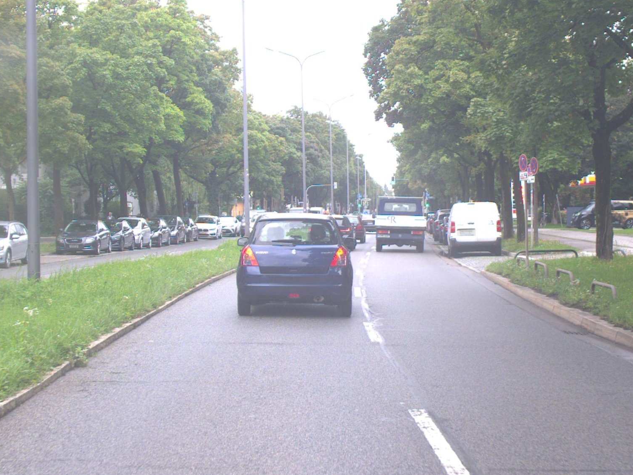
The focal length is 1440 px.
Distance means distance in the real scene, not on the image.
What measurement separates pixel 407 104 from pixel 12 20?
2405 centimetres

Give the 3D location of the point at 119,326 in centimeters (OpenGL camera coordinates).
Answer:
(-229, -102, -1676)

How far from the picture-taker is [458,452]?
354 inches

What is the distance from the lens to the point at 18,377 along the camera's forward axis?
1116cm

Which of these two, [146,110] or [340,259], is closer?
[340,259]

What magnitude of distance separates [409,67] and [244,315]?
38907 mm

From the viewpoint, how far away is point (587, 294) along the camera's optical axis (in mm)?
22315

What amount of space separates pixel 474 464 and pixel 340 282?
11.3 meters

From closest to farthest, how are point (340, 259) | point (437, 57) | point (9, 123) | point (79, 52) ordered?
point (340, 259)
point (9, 123)
point (79, 52)
point (437, 57)

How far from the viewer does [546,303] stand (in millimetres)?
24069

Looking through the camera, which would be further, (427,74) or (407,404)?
(427,74)

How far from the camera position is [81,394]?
11.5 meters

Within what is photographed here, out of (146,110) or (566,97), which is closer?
(566,97)

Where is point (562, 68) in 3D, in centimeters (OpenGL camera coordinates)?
(560, 383, -3298)

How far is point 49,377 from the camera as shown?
12.1 meters

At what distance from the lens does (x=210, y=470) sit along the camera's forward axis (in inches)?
328

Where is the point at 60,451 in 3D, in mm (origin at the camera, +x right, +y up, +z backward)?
(-1574, -1305, -8837)

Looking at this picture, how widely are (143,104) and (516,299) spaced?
44474 millimetres

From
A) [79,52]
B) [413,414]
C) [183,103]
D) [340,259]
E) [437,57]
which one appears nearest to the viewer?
[413,414]

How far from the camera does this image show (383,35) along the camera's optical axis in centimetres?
6711

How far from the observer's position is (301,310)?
20.7 meters

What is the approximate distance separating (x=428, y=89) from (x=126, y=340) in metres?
53.0

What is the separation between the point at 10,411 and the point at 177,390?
2.02 meters
